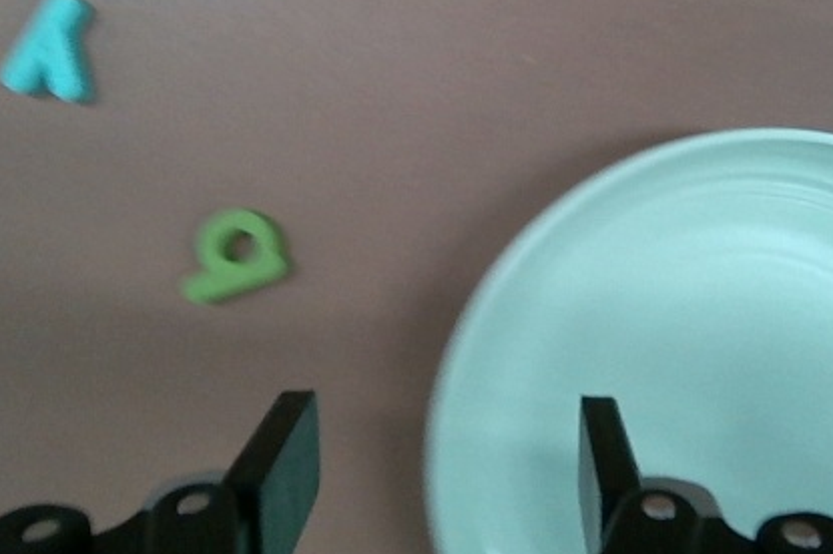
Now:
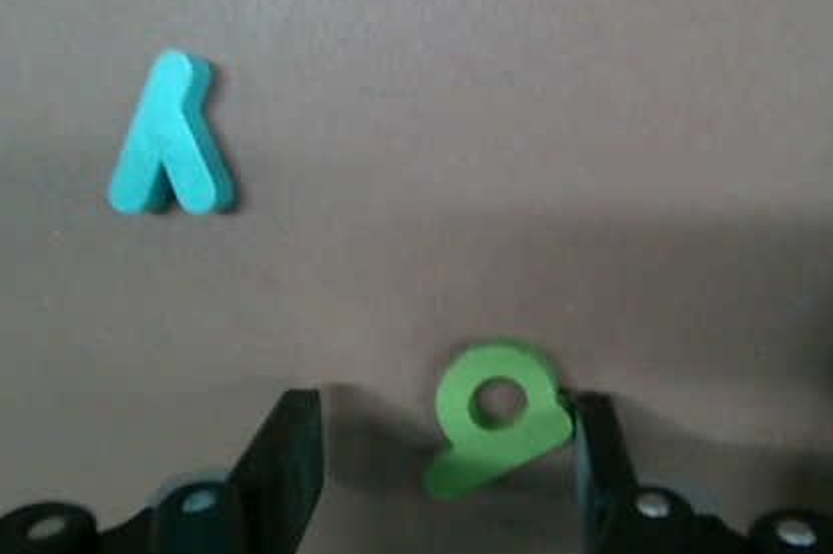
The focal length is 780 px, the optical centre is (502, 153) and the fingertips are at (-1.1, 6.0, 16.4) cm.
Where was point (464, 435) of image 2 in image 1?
[212, 263]
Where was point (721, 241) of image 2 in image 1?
[390, 165]
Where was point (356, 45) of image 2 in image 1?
[186, 9]
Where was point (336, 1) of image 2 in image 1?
out of view
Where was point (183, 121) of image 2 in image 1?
[63, 39]
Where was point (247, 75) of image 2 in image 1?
[111, 16]
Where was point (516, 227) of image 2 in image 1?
[267, 139]
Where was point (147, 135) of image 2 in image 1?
[34, 43]
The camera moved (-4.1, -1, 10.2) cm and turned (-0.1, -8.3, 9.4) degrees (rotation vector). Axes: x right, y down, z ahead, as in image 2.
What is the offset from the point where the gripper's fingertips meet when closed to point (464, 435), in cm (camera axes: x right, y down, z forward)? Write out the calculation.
In image 1: (212, 263)
Lens distortion: small
Without the rotation = (212, 263) rotated by (0.1, 8.3, -9.4) degrees = (355, 292)
Shift in y = 292 − 435 = -143 px
Pixels from centre = 292 − 153 = 139 px
Depth = (focal length × move down − pixels from centre × move ahead) ÷ shift = (780 × (-1) − 139 × 10.2) ÷ (-143) = (-780 − 1417.8) ÷ (-143) = -2197.8 ÷ (-143) = 15.4 cm
Right of the camera = (x − centre x) × depth ÷ focal length = (464 − 502) × 15.4 ÷ 780 = -0.8 cm
Down from the camera = (y − centre y) × depth ÷ focal length = (435 − 153) × 15.4 ÷ 780 = 5.6 cm
Offset = (right, down, depth) − fingertips = (-0.8, 5.6, 15.4) − (-1.1, 6.0, 16.4) = (0.3, -0.4, -1.0) cm
Between the fingers? yes
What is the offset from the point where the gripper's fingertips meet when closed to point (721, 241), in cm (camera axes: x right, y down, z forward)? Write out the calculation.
In image 1: (390, 165)
Lens distortion: small
Without the rotation = (390, 165) rotated by (0.1, 8.3, -9.4) degrees = (507, 172)
Shift in x = 507 − 721 = -214 px
Pixels from centre = 507 − 502 = 5 px
Depth = (focal length × move right − pixels from centre × move ahead) ÷ shift = (780 × (-4.1) − 5 × 10.2) ÷ (-214) = (-3198 − 51) ÷ (-214) = -3249 ÷ (-214) = 15.2 cm
Right of the camera = (x − centre x) × depth ÷ focal length = (721 − 502) × 15.2 ÷ 780 = 4.3 cm
Down from the camera = (y − centre y) × depth ÷ focal length = (241 − 153) × 15.2 ÷ 780 = 1.7 cm
Offset = (right, down, depth) − fingertips = (4.3, 1.7, 15.2) − (-1.1, 6.0, 16.4) = (5.4, -4.3, -1.2) cm
Between the fingers? no
